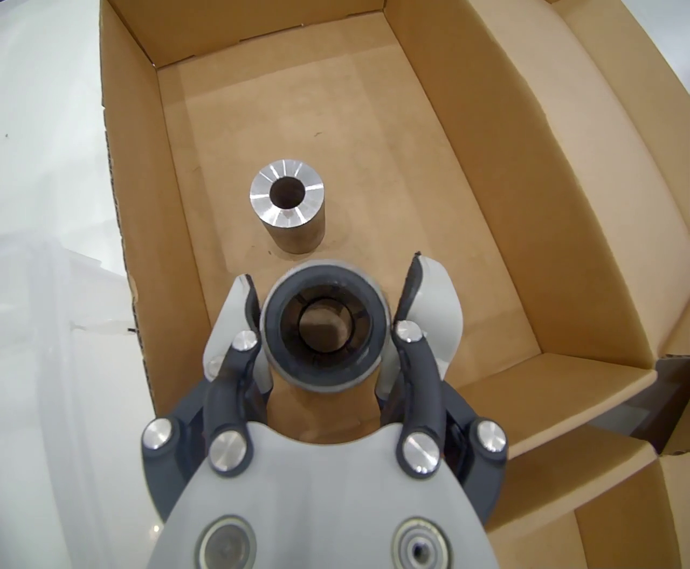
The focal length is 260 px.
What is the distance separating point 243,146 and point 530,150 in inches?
7.17

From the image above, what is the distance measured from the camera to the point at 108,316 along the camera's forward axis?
0.169 meters

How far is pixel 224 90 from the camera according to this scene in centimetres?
19.4

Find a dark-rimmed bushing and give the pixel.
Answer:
(324, 378)

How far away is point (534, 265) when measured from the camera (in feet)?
0.486

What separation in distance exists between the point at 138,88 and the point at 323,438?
25.5cm

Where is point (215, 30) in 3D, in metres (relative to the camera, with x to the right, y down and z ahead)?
(-0.093, -0.189, 0.186)

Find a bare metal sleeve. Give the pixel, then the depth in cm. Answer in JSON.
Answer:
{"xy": [288, 216], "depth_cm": 12.5}

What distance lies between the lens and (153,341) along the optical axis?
0.352 feet

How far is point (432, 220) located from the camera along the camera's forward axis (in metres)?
0.175

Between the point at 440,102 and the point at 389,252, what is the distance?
0.118 m

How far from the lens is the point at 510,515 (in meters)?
0.090

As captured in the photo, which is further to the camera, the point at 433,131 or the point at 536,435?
the point at 433,131

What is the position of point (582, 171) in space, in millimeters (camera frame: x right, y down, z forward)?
(118, -49, 113)

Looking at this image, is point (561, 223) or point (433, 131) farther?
point (433, 131)

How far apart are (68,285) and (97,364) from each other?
0.202 ft

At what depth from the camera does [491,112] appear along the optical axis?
14.4 cm

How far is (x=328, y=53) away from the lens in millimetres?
199

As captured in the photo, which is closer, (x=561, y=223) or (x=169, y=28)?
(x=561, y=223)
